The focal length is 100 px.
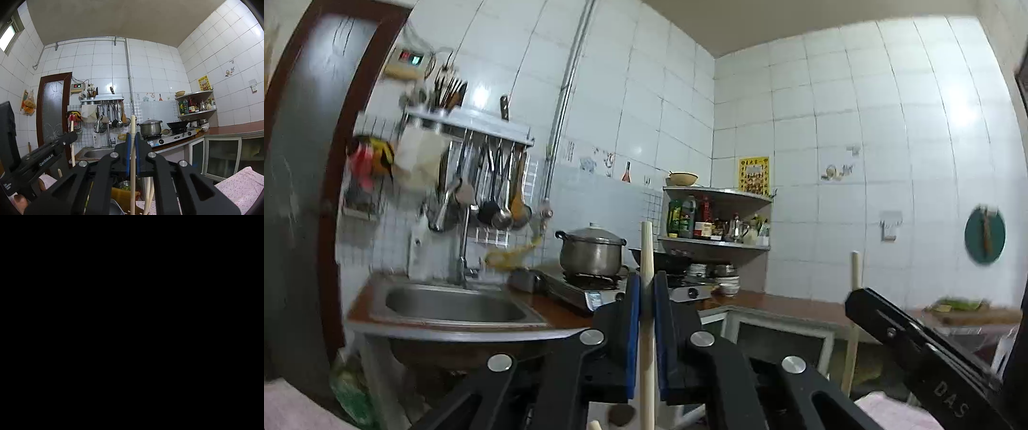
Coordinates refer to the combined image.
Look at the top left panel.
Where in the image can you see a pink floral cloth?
(242,187)

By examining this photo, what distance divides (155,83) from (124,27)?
3.969ft

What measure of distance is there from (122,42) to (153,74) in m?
0.878

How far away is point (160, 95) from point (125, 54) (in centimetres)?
93.7

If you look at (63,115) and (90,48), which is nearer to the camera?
(63,115)

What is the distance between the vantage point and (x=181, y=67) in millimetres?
1968

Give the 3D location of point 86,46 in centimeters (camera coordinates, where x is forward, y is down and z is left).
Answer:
(146.7, -114.5, 84.8)

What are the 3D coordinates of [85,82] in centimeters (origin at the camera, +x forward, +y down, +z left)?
(133.8, -37.2, 67.7)

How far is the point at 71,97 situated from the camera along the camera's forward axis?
50.08 inches

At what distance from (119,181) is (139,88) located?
133.4 centimetres

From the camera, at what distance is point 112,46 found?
1601 millimetres

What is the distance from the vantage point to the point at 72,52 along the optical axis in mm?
1381

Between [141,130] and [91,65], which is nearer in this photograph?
[141,130]

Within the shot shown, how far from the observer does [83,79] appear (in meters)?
1.362

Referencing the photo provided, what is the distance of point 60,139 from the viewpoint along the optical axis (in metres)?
0.128

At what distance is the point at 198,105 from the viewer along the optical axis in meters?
1.494

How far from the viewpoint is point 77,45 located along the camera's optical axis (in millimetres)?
1425

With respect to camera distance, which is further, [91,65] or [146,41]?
[146,41]
